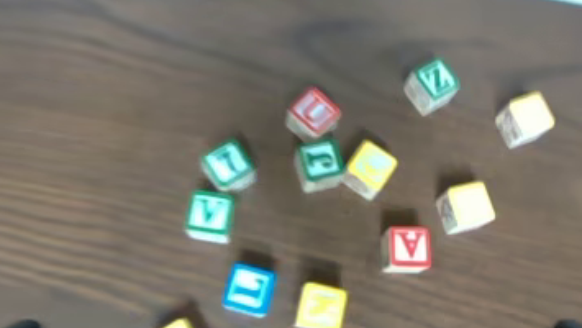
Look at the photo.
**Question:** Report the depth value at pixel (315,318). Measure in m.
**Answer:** About 0.369m

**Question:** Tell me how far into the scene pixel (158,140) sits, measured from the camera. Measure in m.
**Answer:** About 0.435m

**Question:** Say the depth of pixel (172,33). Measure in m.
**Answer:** About 0.469m

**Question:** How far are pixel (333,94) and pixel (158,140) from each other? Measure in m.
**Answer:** About 0.153m

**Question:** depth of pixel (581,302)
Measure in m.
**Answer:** About 0.416m

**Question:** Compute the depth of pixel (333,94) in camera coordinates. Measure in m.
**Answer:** About 0.461m

